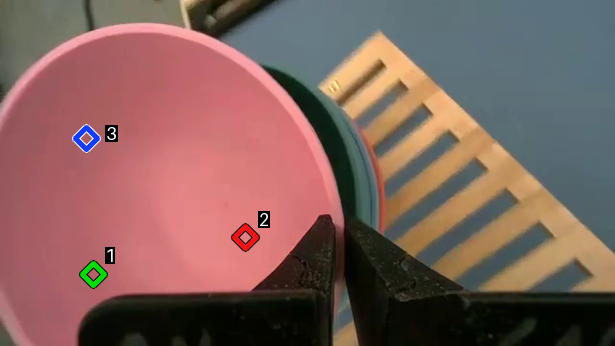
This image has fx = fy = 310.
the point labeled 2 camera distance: 0.150 meters
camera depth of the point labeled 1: 0.143 meters
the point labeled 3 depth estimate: 0.138 meters
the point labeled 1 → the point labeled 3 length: 0.063 meters
